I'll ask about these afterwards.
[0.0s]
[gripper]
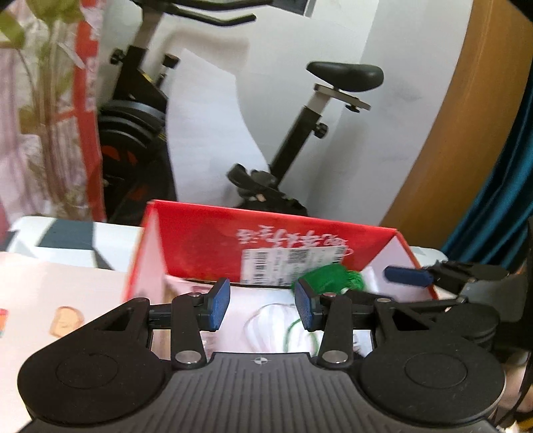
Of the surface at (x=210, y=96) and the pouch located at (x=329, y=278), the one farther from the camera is the surface at (x=210, y=96).
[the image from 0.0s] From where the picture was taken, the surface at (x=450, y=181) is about 0.560 m away.
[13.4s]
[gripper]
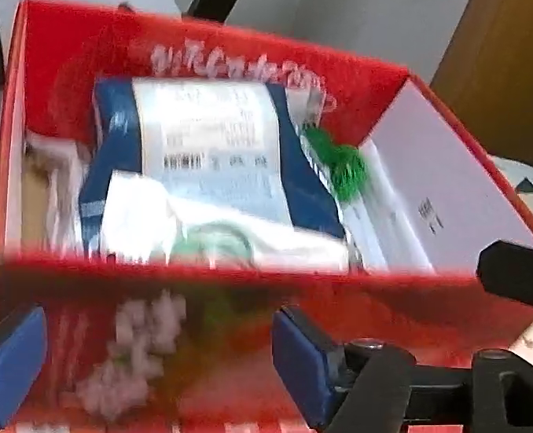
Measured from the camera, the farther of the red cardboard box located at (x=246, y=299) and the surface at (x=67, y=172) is the surface at (x=67, y=172).
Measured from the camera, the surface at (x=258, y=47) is 0.406 m away.
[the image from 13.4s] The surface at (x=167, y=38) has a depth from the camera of 0.380 m.
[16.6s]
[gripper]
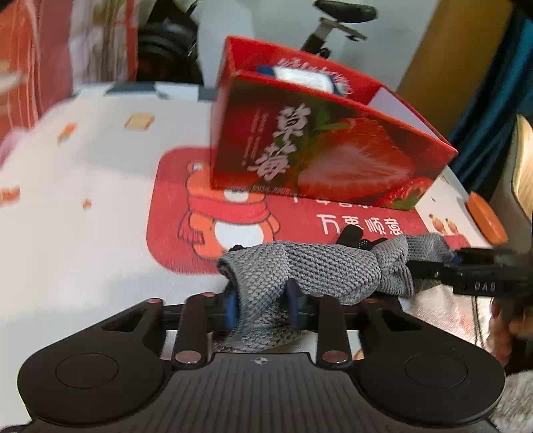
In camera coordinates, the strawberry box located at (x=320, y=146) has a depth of 0.234 m.
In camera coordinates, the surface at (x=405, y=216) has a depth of 0.336 m.
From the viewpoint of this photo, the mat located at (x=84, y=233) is 0.186 m away.
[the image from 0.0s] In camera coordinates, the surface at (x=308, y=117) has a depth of 0.739 m.
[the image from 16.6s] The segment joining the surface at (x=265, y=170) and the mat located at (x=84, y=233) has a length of 0.191 m.
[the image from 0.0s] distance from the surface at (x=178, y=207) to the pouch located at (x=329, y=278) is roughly 0.190 m
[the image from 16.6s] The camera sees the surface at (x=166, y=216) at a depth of 0.225 m.
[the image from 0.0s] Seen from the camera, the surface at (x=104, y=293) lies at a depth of 0.264 m.
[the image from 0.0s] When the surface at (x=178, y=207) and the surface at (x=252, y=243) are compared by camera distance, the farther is the surface at (x=252, y=243).
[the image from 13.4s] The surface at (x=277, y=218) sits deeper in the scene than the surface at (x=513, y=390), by 0.271 m.
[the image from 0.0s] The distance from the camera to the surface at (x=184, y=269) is 0.285 m.
